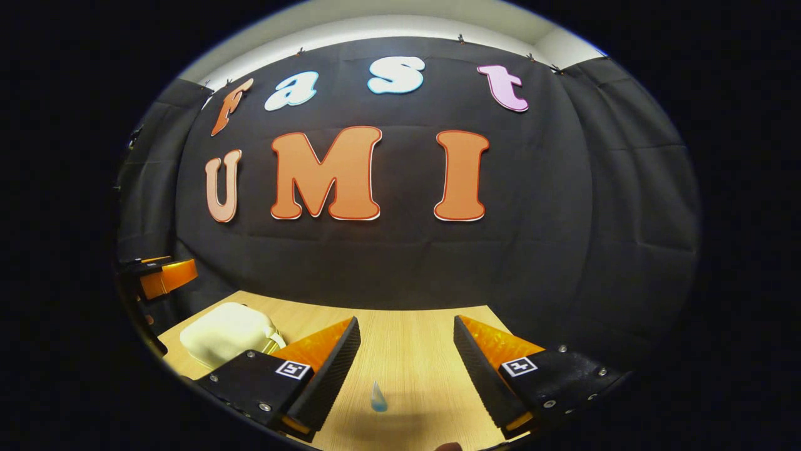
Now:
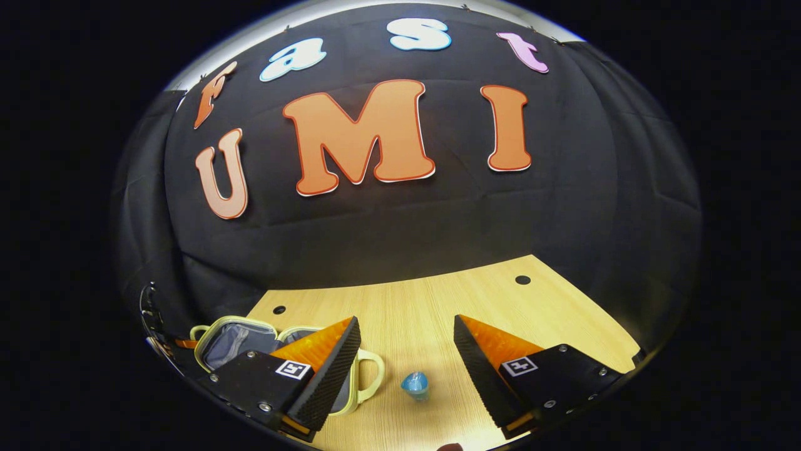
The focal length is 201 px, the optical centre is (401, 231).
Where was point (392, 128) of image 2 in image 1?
[347, 172]
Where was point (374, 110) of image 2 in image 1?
[336, 154]
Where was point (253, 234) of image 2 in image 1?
[235, 239]
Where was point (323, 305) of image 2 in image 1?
[275, 313]
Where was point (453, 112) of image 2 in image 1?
[406, 159]
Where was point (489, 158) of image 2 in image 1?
[435, 206]
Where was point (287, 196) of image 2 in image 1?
[265, 214]
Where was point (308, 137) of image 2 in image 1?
[284, 170]
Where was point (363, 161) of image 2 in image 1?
[321, 198]
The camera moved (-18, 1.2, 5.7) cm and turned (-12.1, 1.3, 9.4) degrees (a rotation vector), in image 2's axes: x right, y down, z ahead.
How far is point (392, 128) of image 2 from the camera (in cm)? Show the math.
In image 1: (347, 172)
Lens distortion: too large to triangulate
Estimated depth ≈ 43.6 cm
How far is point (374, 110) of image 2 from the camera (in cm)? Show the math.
In image 1: (336, 154)
Lens distortion: too large to triangulate
Estimated depth ≈ 40.8 cm
